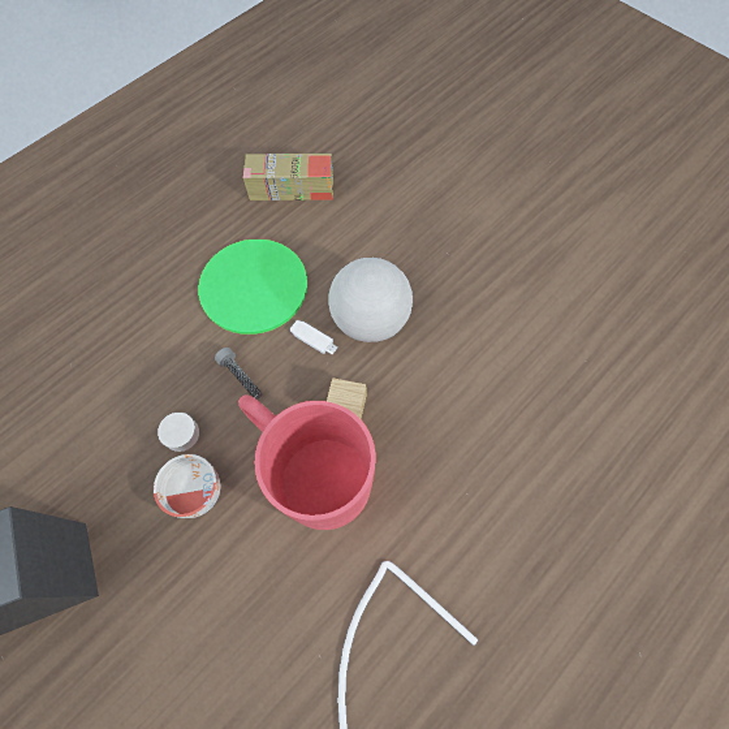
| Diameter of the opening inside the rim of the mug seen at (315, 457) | 7 cm |
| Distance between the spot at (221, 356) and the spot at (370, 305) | 13 cm |
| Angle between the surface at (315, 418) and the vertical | 2° |
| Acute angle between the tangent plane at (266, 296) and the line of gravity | 90° |
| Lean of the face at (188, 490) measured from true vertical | 90° |
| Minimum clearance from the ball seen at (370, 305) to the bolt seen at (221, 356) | 8 cm |
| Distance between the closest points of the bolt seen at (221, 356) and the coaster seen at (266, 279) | 2 cm |
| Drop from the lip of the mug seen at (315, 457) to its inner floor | 8 cm |
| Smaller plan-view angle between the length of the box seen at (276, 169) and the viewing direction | 89° |
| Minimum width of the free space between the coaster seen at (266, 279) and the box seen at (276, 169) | 5 cm |
